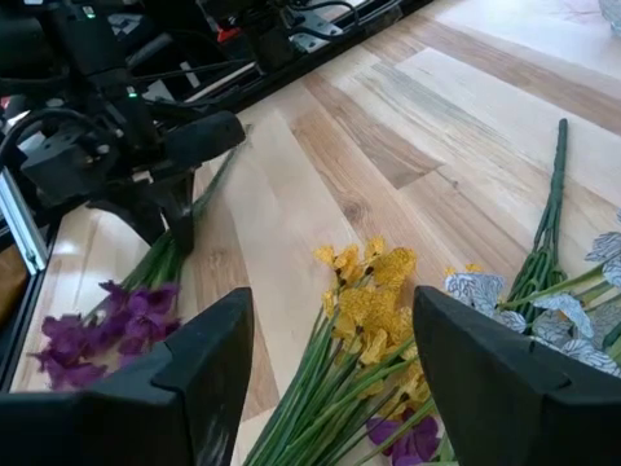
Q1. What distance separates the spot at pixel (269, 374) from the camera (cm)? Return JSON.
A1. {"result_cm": 25.5}

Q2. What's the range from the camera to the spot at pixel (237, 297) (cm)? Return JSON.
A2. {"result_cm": 9.5}

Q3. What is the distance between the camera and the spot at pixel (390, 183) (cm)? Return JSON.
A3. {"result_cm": 33.2}

